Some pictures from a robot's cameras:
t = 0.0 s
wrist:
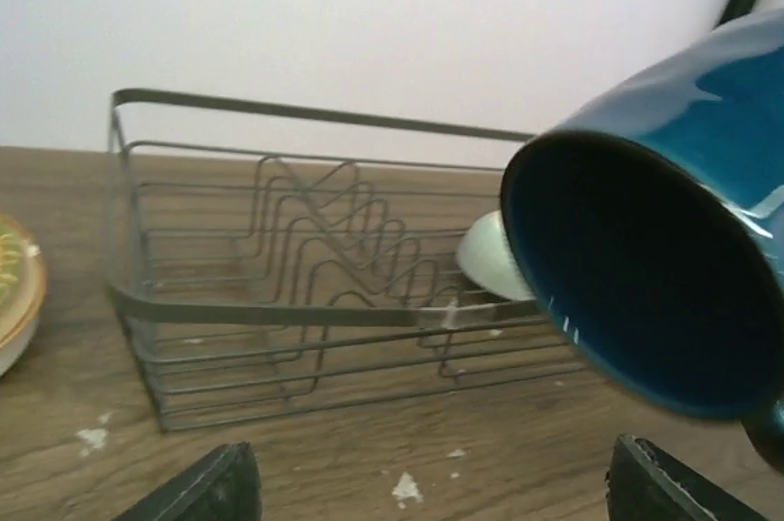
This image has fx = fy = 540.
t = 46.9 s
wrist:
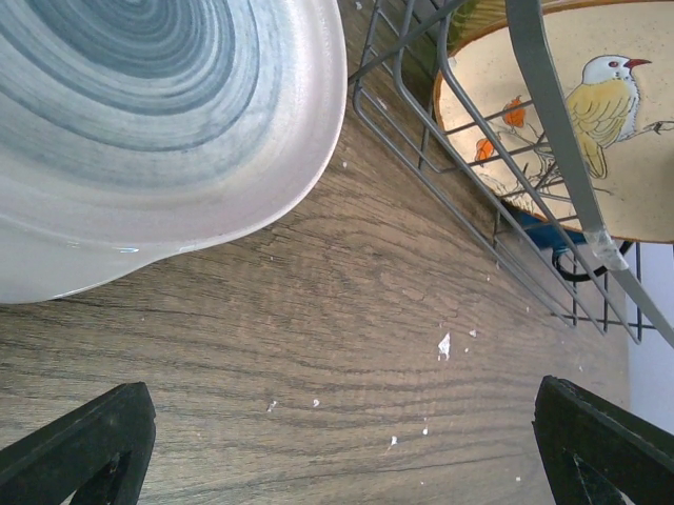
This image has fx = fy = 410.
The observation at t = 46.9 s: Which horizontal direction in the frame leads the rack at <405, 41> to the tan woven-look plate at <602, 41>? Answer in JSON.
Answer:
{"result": "right"}
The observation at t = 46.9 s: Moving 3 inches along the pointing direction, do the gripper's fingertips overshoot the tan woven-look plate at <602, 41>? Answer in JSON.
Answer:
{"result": false}
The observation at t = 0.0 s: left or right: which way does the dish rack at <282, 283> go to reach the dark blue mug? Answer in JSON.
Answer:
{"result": "right"}
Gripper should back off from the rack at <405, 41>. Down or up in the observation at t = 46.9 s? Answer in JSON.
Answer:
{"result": "down"}
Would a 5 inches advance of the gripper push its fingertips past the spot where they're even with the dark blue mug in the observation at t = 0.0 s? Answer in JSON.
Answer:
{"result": true}
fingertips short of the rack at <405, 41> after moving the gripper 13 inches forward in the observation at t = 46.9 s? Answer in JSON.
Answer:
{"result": false}
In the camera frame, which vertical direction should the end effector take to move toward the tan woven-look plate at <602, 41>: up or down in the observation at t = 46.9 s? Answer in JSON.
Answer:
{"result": "up"}
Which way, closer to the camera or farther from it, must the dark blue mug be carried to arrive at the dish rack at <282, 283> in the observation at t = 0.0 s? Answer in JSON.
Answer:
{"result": "farther"}
